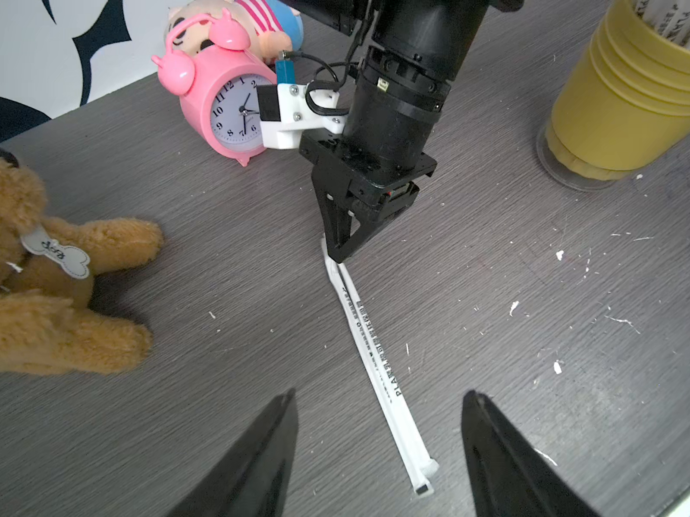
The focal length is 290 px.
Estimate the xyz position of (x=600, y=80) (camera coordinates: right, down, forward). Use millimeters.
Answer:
(213, -139, 214)

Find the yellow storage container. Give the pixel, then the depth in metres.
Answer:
(638, 93), 0.194 metres

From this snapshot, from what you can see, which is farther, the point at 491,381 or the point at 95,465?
the point at 95,465

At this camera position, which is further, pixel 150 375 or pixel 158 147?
pixel 158 147

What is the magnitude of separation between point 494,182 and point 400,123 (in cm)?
20.1

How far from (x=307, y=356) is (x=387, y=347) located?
0.257 ft

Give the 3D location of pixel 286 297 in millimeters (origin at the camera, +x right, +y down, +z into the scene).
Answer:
(-58, 37, 311)

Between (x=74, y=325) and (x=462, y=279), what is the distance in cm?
35.1

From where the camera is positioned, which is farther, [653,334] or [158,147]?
[158,147]

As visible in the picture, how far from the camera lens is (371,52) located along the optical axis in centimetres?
16.5

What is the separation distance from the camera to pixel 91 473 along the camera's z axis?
290 mm

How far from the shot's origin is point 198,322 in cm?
31.8

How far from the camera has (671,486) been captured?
210mm

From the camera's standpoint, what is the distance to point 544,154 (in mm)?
302

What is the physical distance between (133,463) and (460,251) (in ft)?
1.18

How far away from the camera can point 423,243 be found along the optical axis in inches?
12.01

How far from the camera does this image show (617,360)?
0.794ft

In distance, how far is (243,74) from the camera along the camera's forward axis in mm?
298
